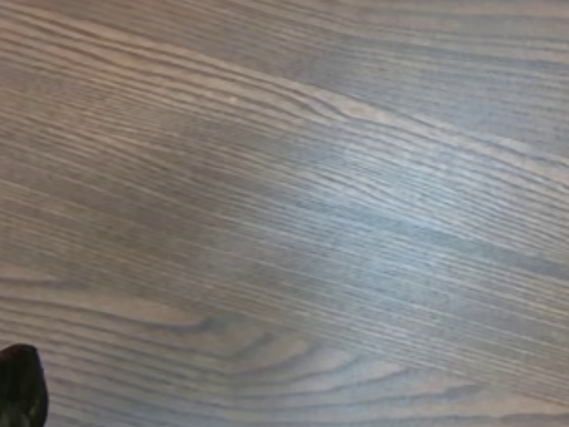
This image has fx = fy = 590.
Does the gap between the lens and the spot at pixel (555, 267) exceed 200 mm? -> Yep.
What's the camera's distance to the spot at pixel (511, 37)? Answer in a sentence. -> The depth is 393 mm.
The spot at pixel (227, 402) to the spot at pixel (465, 210), how far? Tell me briefly. -> Somewhere around 199 mm.
Estimate depth: the spot at pixel (465, 210). Tell me briefly. -> Roughly 391 mm.
